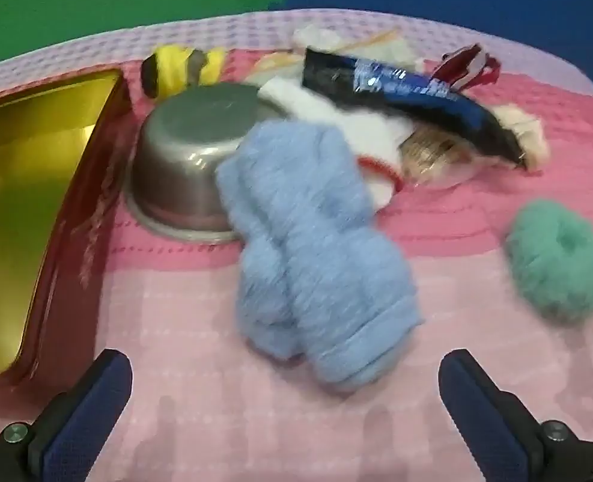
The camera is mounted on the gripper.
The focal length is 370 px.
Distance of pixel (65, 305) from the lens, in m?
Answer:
roughly 0.123 m
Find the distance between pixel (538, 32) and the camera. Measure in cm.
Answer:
roughly 49.0 cm
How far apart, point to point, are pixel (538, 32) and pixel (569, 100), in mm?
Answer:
roughly 216 mm
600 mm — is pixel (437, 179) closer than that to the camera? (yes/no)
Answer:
yes
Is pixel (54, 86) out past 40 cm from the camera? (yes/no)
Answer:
no
